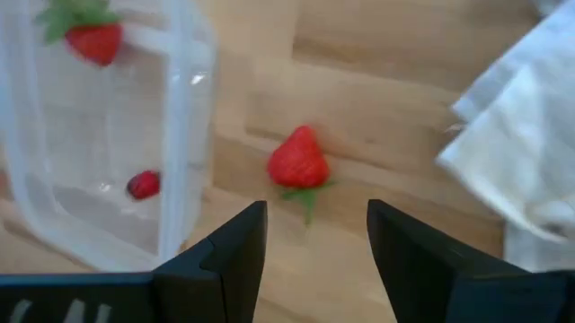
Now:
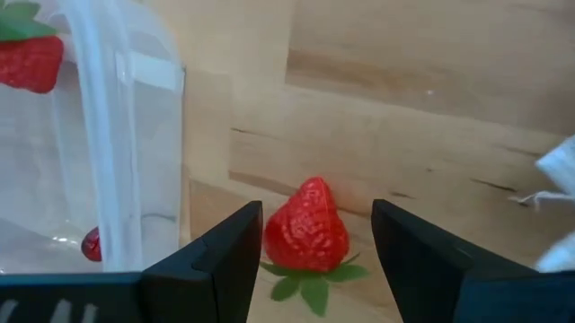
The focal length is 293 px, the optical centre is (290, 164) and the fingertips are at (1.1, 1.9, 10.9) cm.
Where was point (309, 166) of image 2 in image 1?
[305, 120]
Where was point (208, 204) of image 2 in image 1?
[229, 155]
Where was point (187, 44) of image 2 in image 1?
[219, 31]
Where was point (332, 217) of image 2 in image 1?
[315, 151]
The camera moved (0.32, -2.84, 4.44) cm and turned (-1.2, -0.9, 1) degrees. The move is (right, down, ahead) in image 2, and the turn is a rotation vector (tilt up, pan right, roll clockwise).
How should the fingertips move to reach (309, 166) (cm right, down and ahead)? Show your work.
Match in image 1: (305, 120)
Lens distortion: small
Without the rotation = (305, 120) rotated by (1.2, 0.9, -1) degrees = (309, 113)
Parallax in y = 113 - 166 = -53 px
Pixels from centre = 113 - 164 = -51 px
Depth = (focal length * move down - pixels from centre * move ahead) / parallax = (293 * (-2.84) - (-51) * 4.44) / (-53) = (-832.12 - (-226.44)) / (-53) = -605.68 / (-53) = 11.4 cm
Right of the camera = (x - centre x) * depth / focal length = (309 - 290) * 11.4 / 293 = 0.7 cm
Down from the camera = (y - centre y) * depth / focal length = (166 - 164) * 11.4 / 293 = 0.1 cm
Offset = (right, down, depth) - fingertips = (0.7, 0.1, 11.4) - (1.1, 1.9, 10.9) = (-0.4, -1.8, 0.5) cm
Between the fingers? maybe
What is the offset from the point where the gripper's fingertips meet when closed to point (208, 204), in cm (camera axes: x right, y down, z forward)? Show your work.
Match in image 1: (229, 155)
Lens distortion: small
Without the rotation = (229, 155) rotated by (1.2, 0.9, -1) degrees = (234, 150)
Parallax in y = 150 - 204 = -54 px
Pixels from centre = 150 - 164 = -14 px
Depth = (focal length * move down - pixels from centre * move ahead) / parallax = (293 * (-2.84) - (-14) * 4.44) / (-54) = (-832.12 - (-62.16)) / (-54) = -769.96 / (-54) = 14.3 cm
Right of the camera = (x - centre x) * depth / focal length = (208 - 290) * 14.3 / 293 = -4.0 cm
Down from the camera = (y - centre y) * depth / focal length = (204 - 164) * 14.3 / 293 = 2.0 cm
Offset = (right, down, depth) - fingertips = (-4.0, 2.0, 14.3) - (1.1, 1.9, 10.9) = (-5.1, 0.1, 3.4) cm
Between the fingers? no
